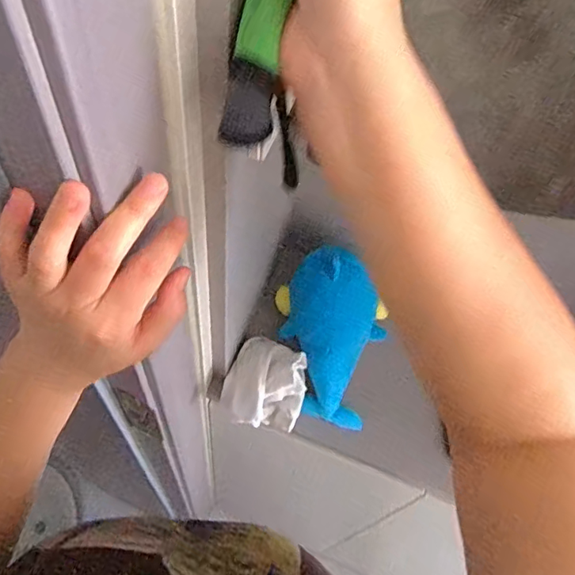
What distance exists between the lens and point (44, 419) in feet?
1.10

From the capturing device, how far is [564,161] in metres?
0.43

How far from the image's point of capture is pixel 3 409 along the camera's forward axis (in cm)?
32.8

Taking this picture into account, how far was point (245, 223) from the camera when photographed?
23.14 inches

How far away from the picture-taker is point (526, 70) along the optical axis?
386mm

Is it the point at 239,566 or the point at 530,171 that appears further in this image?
the point at 530,171

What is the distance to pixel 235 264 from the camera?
0.61 m

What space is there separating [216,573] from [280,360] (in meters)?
0.33

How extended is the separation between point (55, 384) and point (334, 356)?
1.181 ft

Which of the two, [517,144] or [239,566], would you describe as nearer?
[239,566]

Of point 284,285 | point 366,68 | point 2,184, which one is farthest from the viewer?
point 284,285

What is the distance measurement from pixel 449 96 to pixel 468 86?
0.051 feet

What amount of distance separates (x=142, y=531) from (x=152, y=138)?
23.8 centimetres

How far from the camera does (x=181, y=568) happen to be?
297 millimetres

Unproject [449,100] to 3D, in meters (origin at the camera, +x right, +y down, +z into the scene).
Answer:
(0.132, -0.154, 0.413)

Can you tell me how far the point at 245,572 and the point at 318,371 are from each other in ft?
1.11

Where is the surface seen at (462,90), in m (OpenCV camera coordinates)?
(0.140, -0.159, 0.405)

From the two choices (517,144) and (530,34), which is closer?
(530,34)

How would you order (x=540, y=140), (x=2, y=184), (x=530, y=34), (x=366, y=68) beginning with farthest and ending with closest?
1. (x=540, y=140)
2. (x=530, y=34)
3. (x=2, y=184)
4. (x=366, y=68)

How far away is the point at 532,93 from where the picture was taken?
399 millimetres

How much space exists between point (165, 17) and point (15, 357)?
23.1cm

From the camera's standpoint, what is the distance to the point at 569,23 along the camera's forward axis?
13.82 inches

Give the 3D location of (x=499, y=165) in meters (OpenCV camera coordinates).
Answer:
(0.185, -0.107, 0.449)
